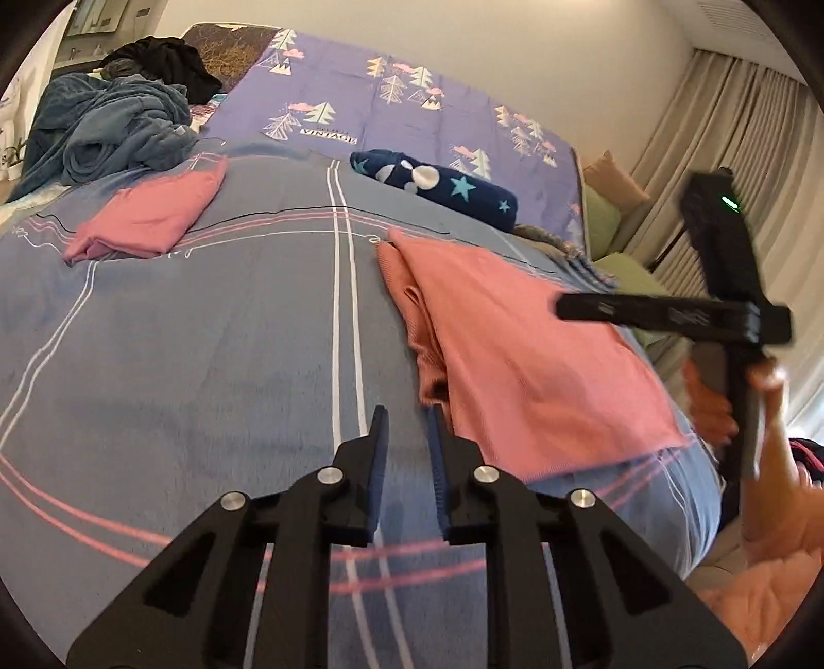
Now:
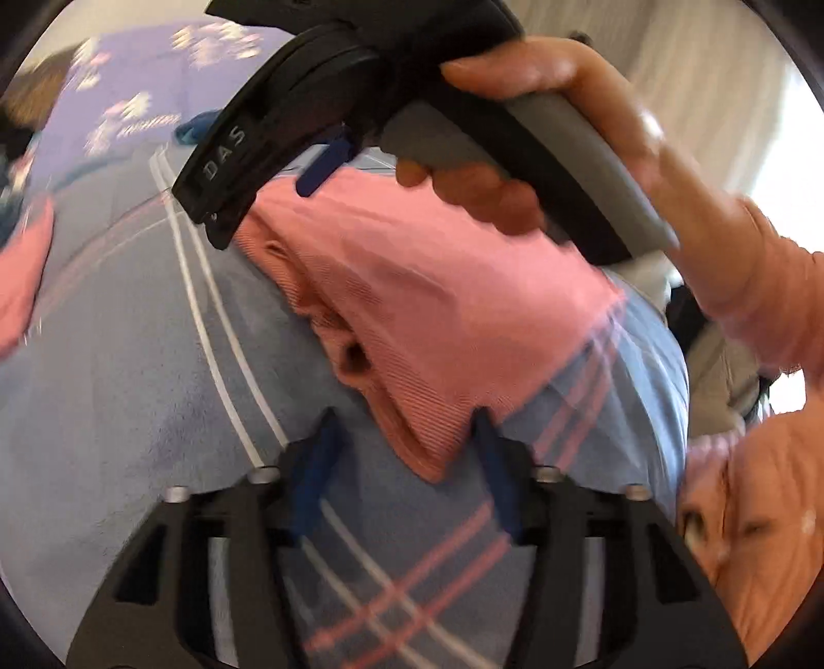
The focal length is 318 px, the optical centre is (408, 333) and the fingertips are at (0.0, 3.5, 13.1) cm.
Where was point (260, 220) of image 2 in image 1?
[407, 266]
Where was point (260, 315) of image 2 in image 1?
[383, 335]
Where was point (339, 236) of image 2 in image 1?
[465, 306]
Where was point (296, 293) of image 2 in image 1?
[415, 331]
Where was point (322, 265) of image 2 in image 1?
[443, 320]
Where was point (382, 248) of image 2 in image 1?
[494, 328]
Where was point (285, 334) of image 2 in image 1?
[395, 356]
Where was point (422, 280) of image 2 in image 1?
[514, 363]
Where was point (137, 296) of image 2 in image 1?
[290, 278]
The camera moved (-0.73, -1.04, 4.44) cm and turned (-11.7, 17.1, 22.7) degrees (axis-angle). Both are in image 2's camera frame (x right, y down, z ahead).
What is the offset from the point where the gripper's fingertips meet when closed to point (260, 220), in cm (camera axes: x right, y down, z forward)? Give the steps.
In image 1: (407, 266)
Lens distortion: too large to triangulate
Depth ≈ 18.2 cm
Right of the camera ≈ -9.7 cm
Down from the camera ≈ -7.4 cm
From the fingertips = (right, down, depth) − fingertips = (-9.7, -7.4, 18.2) − (0.0, 3.5, 13.1) = (-9.7, -10.9, 5.1) cm
Between the fingers? no
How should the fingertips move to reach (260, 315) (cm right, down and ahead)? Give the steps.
In image 1: (383, 335)
Lens distortion: too large to triangulate
Depth ≈ 14.5 cm
Right of the camera ≈ -7.3 cm
Down from the camera ≈ -0.9 cm
From the fingertips = (right, down, depth) − fingertips = (-7.3, -0.9, 14.5) − (0.0, 3.5, 13.1) = (-7.3, -4.4, 1.4) cm
Between the fingers? no
